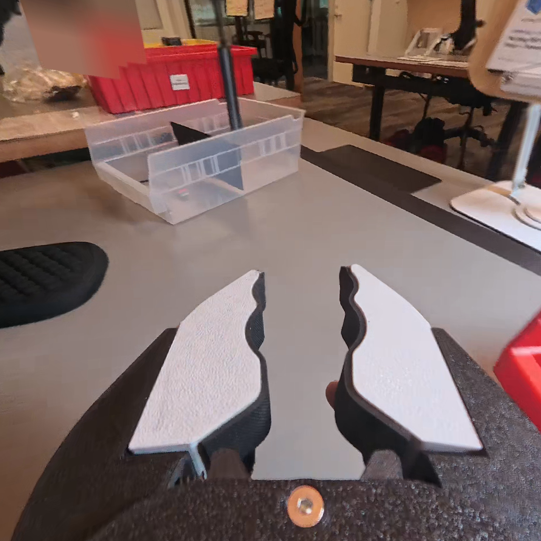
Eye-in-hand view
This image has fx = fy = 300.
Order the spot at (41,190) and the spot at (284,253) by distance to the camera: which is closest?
The spot at (284,253)
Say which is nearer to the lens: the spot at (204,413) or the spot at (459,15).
The spot at (204,413)
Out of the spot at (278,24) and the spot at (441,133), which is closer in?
The spot at (441,133)
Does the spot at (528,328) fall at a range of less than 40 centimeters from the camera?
Yes
